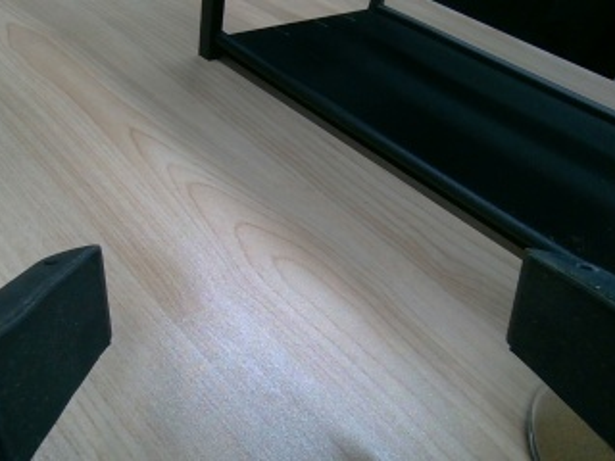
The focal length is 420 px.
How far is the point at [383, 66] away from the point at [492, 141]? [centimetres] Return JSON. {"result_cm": 12.3}
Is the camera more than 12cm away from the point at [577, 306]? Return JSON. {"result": false}
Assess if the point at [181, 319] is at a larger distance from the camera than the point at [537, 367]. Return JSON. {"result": true}
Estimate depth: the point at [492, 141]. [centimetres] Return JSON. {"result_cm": 33.8}
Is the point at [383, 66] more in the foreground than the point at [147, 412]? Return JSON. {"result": false}
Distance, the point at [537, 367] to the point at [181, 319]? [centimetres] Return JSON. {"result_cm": 13.5}
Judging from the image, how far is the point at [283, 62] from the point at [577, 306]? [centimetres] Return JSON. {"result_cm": 31.4}
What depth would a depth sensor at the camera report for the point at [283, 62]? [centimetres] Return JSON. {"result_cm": 34.5}
